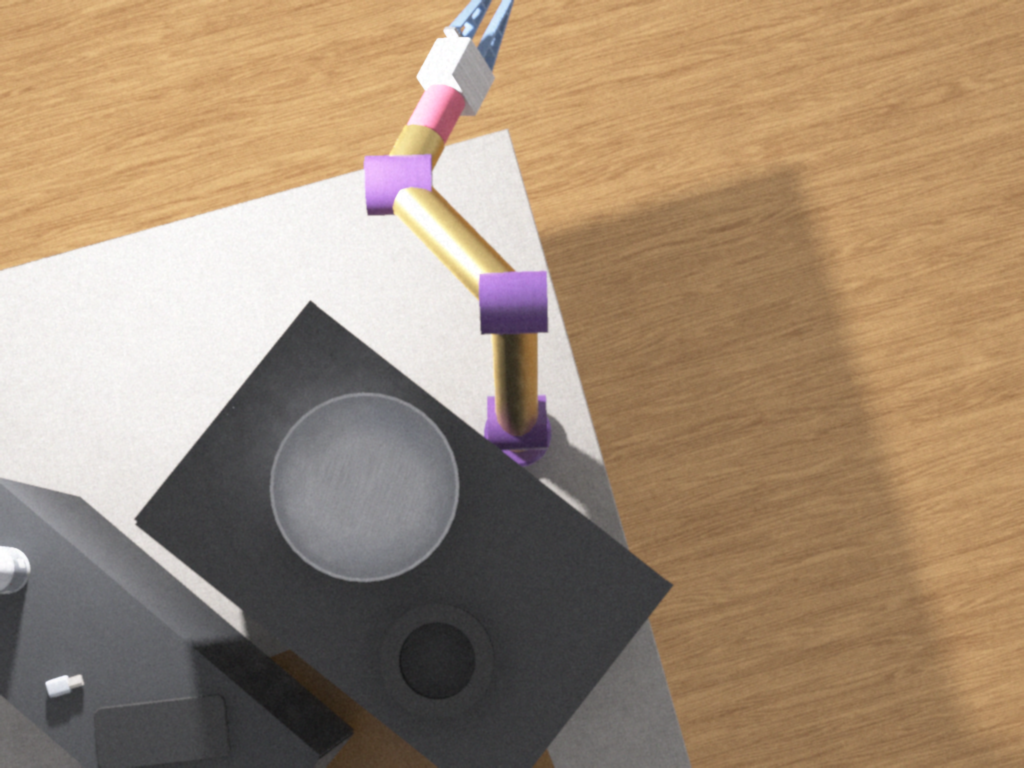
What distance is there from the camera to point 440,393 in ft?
9.547

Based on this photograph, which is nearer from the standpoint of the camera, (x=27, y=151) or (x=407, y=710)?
(x=407, y=710)

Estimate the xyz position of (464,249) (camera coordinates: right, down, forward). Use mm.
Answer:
(-52, -148, 2368)

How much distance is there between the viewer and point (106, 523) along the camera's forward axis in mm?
2843

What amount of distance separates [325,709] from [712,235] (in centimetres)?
127.4

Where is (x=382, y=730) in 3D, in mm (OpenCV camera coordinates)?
(-172, 462, 2864)

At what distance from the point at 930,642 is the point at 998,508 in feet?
0.843

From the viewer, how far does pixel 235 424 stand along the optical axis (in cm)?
219.5

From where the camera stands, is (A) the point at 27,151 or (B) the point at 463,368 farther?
(A) the point at 27,151

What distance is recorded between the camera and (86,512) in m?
2.784

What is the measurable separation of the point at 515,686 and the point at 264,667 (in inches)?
25.51

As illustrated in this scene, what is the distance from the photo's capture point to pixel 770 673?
11.947 feet

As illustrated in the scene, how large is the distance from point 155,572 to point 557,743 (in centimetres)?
57.8

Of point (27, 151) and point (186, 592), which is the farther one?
point (27, 151)

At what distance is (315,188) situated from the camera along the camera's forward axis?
294.0cm

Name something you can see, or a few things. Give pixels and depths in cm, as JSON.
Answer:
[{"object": "plug", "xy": [63, 685], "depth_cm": 237.6}]

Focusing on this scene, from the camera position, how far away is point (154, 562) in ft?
9.373

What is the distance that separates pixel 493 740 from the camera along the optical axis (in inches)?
85.10
